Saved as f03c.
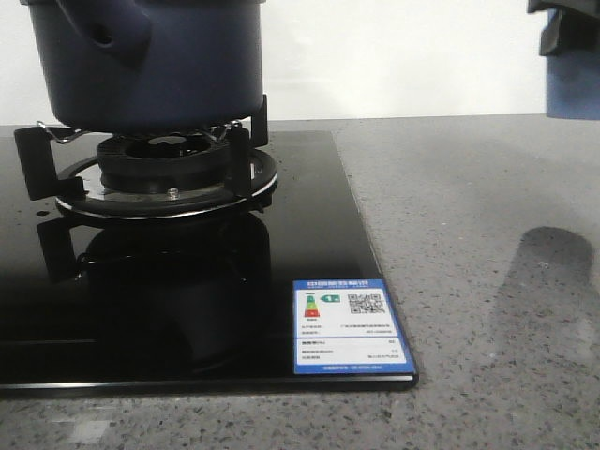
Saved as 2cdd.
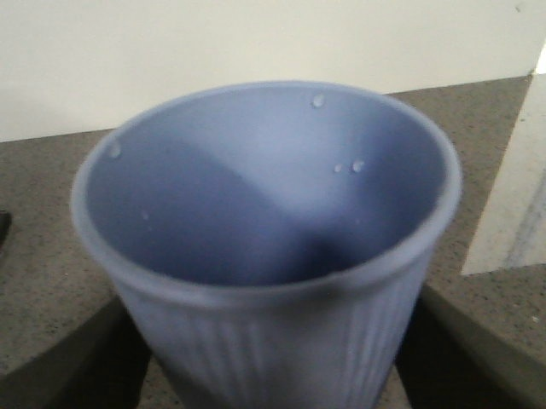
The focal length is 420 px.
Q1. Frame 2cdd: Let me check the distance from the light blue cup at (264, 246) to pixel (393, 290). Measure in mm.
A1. 88

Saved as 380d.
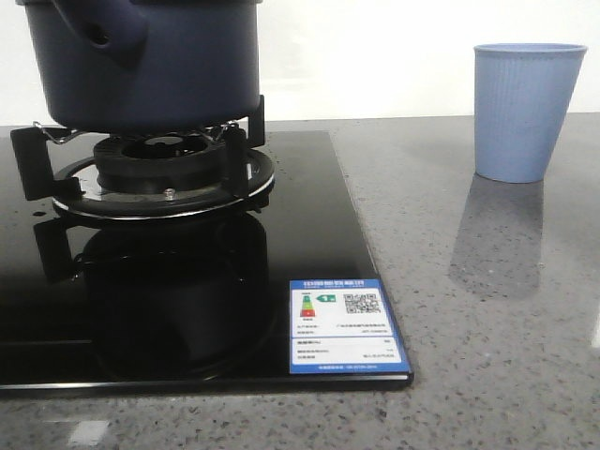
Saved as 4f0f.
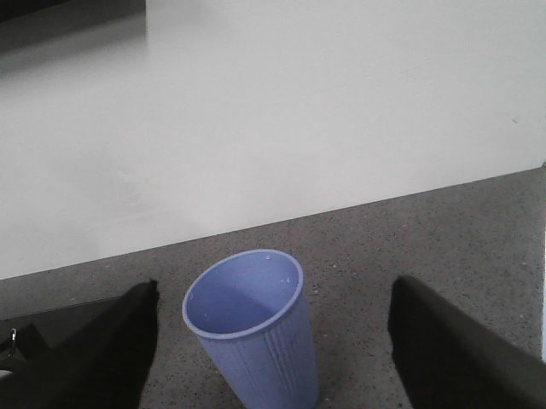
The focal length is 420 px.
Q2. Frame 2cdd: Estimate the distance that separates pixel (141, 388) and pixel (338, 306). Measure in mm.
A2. 60

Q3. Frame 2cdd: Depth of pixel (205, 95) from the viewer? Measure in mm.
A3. 127

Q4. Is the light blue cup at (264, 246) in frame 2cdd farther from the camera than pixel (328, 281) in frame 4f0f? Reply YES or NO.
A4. NO

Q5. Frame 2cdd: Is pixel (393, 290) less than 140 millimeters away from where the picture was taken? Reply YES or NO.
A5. YES

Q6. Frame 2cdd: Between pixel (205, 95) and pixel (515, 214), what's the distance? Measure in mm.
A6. 273

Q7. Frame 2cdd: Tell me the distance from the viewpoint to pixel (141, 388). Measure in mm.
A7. 100

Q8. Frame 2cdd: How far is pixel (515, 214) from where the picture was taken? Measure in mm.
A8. 310

